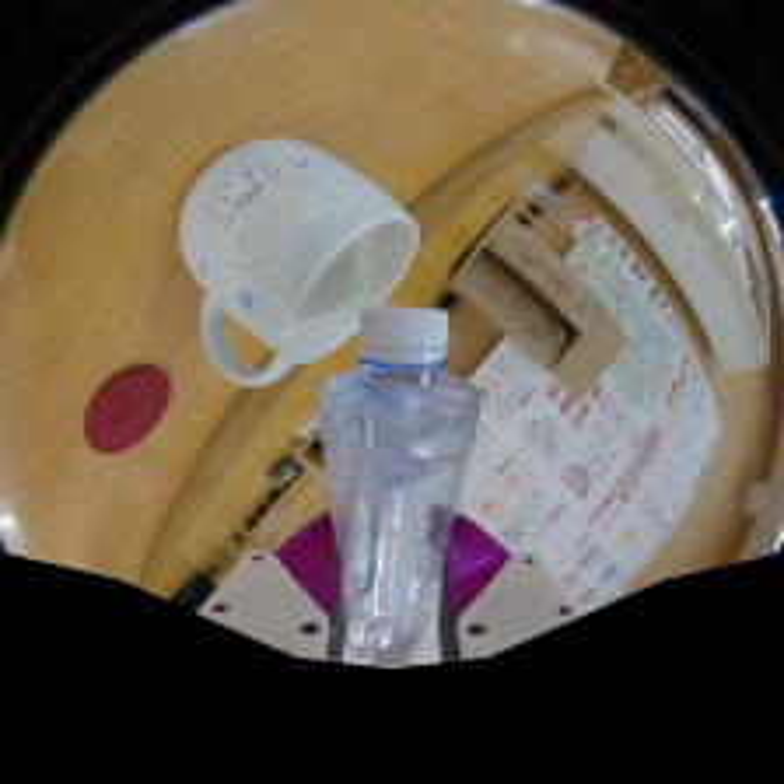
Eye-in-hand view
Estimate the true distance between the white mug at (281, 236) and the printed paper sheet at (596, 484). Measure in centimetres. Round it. about 103 cm
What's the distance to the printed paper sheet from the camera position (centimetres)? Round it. about 77 cm
